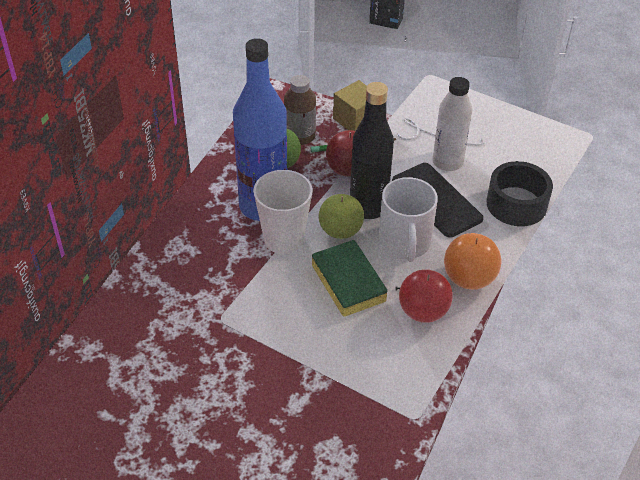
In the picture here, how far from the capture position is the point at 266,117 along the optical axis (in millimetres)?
1353

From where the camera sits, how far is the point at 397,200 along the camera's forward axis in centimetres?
146.1

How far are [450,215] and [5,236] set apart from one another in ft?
2.235

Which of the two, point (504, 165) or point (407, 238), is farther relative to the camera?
point (504, 165)

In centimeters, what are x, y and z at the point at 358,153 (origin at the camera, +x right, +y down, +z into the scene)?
(5.6, -12.5, 141.2)

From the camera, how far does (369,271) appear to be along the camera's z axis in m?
1.394

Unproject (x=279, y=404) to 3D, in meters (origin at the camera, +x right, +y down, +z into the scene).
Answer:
(-0.053, 0.215, 1.274)

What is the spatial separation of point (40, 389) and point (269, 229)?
0.384 meters

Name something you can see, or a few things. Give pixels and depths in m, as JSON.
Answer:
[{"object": "bottle", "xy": [301, 109], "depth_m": 1.557}, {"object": "sponge", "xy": [349, 278], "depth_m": 1.385}]

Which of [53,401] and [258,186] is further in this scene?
[258,186]

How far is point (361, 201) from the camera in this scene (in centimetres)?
147.6

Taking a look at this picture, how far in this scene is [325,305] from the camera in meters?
1.385

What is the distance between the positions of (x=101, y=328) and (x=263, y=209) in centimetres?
27.9

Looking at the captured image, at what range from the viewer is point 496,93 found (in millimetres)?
3044

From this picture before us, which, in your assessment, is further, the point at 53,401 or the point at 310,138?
the point at 310,138

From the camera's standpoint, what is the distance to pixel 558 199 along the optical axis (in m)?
2.733

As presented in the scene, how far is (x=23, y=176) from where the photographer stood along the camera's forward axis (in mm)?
1481

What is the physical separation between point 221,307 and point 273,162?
0.222 meters
